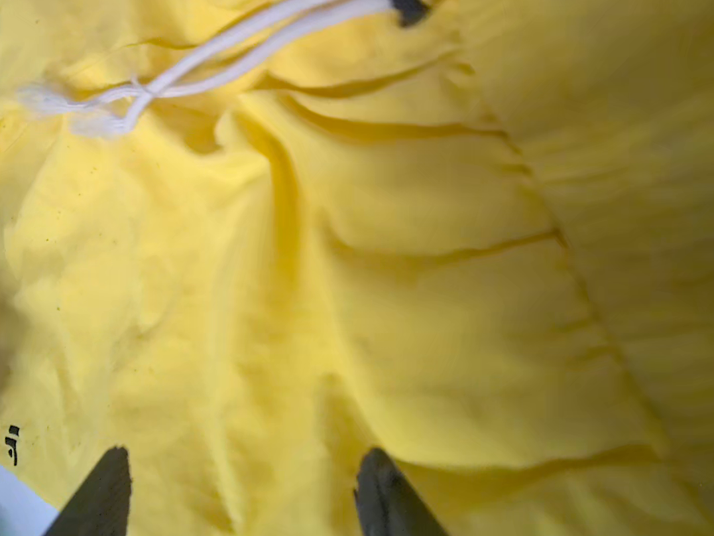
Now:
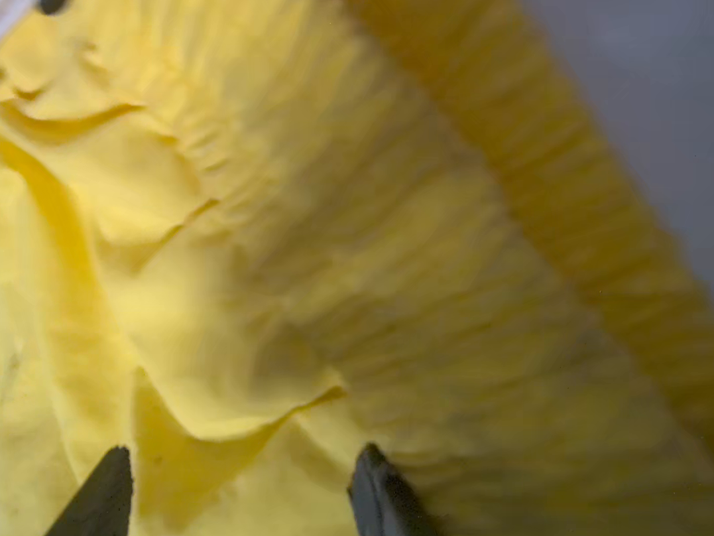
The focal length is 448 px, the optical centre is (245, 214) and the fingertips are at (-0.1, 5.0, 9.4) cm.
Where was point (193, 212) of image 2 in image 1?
[510, 241]
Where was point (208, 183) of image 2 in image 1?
[562, 218]
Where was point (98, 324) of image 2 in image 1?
[288, 320]
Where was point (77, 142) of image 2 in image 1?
[371, 146]
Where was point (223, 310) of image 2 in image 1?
[514, 341]
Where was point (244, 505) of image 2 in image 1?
out of view
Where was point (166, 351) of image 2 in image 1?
[407, 364]
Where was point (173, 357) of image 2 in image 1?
[415, 372]
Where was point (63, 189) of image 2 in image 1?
[297, 183]
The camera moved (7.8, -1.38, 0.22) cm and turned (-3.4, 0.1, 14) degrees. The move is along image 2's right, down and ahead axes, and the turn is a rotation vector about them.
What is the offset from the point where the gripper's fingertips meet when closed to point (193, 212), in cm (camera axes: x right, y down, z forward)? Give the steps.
Match in image 1: (510, 241)
Lens distortion: small
With the camera's turn undone = (510, 241) rotated by (3.4, -0.1, -14) degrees = (505, 150)
Disparity in x = 505 - 193 = 312 px
Pixels from centre = 505 - 245 = 260 px
Depth = (focal length * move right - pixels from centre * move ahead) / disparity = (448 * 7.8 - 260 * 0.22) / 312 = (3494.4 - 57.2) / 312 = 3437.2 / 312 = 11.0 cm
Right of the camera = (x - centre x) * depth / focal length = (193 - 245) * 11.0 / 448 = -1.3 cm
Down from the camera = (y - centre y) * depth / focal length = (212 - 214) * 11.0 / 448 = 0.0 cm
Offset = (right, down, depth) - fingertips = (-1.3, 0.0, 11.0) - (-0.1, 5.0, 9.4) = (-1.2, -5.0, 1.6) cm
Between the fingers? no
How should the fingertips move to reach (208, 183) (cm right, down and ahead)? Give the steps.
Match in image 1: (562, 218)
Lens distortion: small
With the camera's turn undone = (562, 218) rotated by (3.4, -0.1, -14) degrees = (551, 114)
Disparity in x = 551 - 208 = 343 px
Pixels from centre = 551 - 245 = 306 px
Depth = (focal length * move right - pixels from centre * move ahead) / disparity = (448 * 7.8 - 306 * 0.22) / 343 = (3494.4 - 67.32) / 343 = 3427.08 / 343 = 10.0 cm
Right of the camera = (x - centre x) * depth / focal length = (208 - 245) * 10.0 / 448 = -0.8 cm
Down from the camera = (y - centre y) * depth / focal length = (183 - 214) * 10.0 / 448 = -0.7 cm
Offset = (right, down, depth) - fingertips = (-0.8, -0.7, 10.0) - (-0.1, 5.0, 9.4) = (-0.7, -5.7, 0.6) cm
Between the fingers? no
